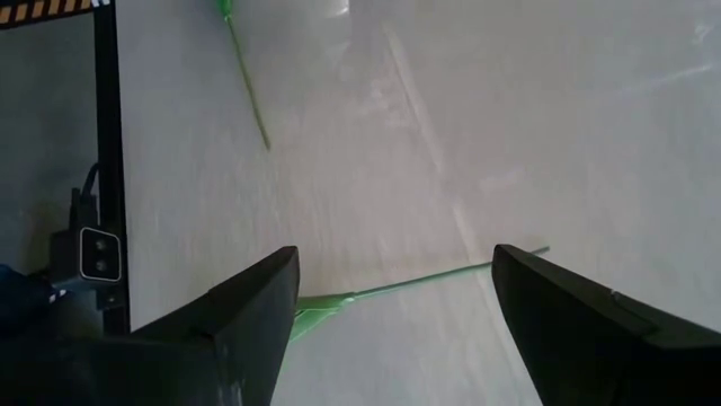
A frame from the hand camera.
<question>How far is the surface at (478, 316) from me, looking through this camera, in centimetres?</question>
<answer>roughly 31.5 centimetres</answer>
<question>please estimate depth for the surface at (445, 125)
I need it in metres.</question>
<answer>roughly 0.374 metres</answer>
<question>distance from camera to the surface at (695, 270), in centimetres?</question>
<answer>roughly 32.4 centimetres</answer>
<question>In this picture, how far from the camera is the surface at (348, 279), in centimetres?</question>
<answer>roughly 32.7 centimetres</answer>
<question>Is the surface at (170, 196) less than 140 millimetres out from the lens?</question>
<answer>no</answer>
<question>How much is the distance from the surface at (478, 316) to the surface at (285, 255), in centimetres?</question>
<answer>roughly 26.6 centimetres</answer>
